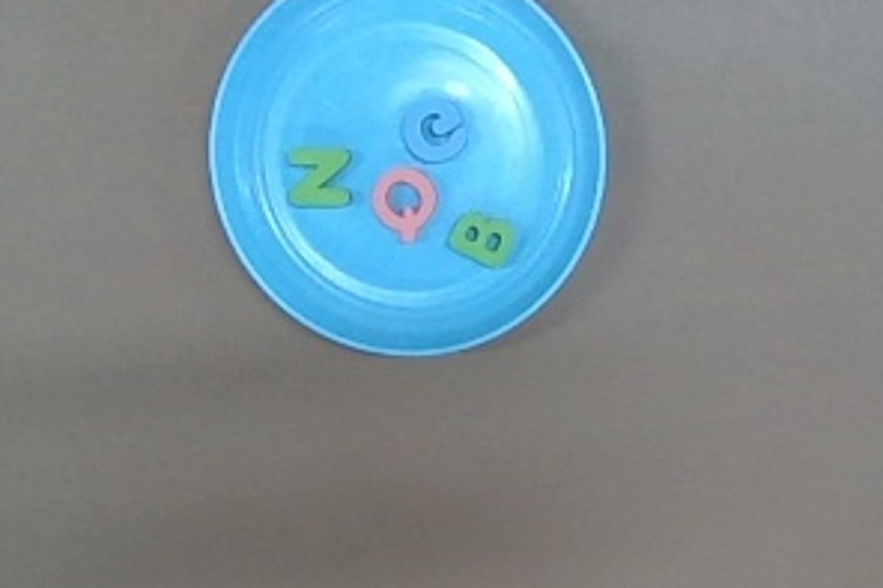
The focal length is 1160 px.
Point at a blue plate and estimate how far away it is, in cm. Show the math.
Pixel: (329, 58)
Endpoints: (210, 155), (607, 155)
Size in the image = 607 - 210 = 397 px
Physical size ≈ 19.8 cm
Depth = focal length * physical size / size in the image = 1160 * 19.8 / 397 = 57.9 cm
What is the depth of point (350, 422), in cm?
63.0
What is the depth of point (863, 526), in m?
0.64
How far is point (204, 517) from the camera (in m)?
0.64
